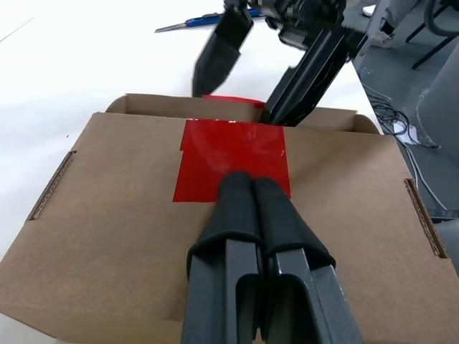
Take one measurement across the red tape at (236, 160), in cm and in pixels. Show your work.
Actual span ≈ 4.6 cm
Opposite edges: (181, 160), (287, 160)
Span in pixels = 287 − 181 = 106 px
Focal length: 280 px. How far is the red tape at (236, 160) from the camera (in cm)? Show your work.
Depth = focal length × actual span / span in pixels = 280 × 4.6 / 106 = 12.2 cm
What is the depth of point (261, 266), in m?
0.061
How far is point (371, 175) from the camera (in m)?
0.123
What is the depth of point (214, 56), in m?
0.199
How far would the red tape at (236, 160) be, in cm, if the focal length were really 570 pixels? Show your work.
Depth = focal length × actual span / span in pixels = 570 × 4.6 / 106 = 24.7 cm
